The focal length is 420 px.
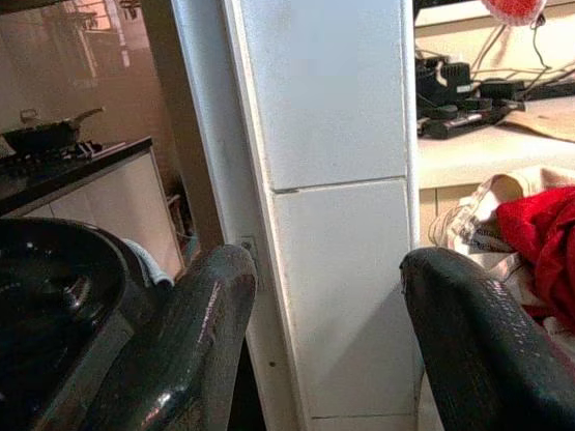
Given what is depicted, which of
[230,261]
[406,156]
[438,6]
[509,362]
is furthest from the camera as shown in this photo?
[438,6]

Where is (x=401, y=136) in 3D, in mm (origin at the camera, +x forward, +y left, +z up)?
(375, -103, 71)

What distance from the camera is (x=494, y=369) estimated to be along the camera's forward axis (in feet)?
0.20

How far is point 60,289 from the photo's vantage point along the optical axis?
0.30 meters

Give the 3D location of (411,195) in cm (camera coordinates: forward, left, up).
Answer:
(39.4, -11.8, 1.9)

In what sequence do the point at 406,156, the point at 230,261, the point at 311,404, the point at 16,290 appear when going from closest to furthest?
the point at 230,261 < the point at 16,290 < the point at 406,156 < the point at 311,404

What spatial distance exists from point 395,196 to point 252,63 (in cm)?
17.6

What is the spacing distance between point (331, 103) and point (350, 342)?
0.26 meters

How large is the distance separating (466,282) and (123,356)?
0.193 ft

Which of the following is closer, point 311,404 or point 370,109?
point 370,109

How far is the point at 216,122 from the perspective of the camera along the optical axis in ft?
1.21

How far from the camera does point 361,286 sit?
431 mm

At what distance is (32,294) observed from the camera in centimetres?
30.7

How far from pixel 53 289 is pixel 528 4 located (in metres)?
0.49

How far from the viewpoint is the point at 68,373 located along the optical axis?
0.719 ft

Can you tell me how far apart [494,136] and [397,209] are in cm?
45.3

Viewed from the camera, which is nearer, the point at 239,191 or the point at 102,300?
the point at 102,300

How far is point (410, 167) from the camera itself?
15.05 inches

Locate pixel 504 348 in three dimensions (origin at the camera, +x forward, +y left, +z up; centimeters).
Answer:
(6.0, -3.2, -2.0)

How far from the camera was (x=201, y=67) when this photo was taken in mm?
353

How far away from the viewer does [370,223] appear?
1.332 feet

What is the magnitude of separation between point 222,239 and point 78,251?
0.429 ft

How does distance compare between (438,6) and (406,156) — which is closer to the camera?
(406,156)
